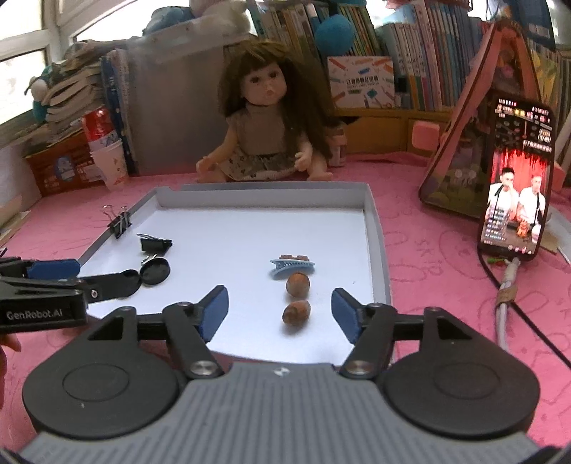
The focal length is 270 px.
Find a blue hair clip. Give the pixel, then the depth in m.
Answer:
[292, 267], 0.236 m

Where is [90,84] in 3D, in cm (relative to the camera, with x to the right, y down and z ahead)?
(-42.9, -32.0, 41.1)

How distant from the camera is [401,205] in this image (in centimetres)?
32.3

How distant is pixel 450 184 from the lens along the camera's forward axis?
0.278 m

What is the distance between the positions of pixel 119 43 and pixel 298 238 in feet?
1.916

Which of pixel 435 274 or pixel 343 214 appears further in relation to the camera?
pixel 343 214

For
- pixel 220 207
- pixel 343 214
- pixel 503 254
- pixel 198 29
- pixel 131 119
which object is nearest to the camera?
pixel 503 254

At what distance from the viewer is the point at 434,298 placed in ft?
0.643

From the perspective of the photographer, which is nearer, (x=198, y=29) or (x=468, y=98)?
(x=468, y=98)

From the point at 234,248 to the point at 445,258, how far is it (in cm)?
22.1

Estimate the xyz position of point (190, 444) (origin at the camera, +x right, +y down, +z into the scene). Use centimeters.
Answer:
(-1.6, 3.8, 3.2)

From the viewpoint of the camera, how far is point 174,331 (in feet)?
0.236

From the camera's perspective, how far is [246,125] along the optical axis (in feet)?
1.316

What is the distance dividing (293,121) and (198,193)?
0.582ft

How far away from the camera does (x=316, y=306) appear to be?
0.682 feet

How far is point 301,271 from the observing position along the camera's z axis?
0.798ft

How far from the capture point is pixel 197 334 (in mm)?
72

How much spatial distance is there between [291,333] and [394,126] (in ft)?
1.320

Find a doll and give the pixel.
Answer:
[264, 118]
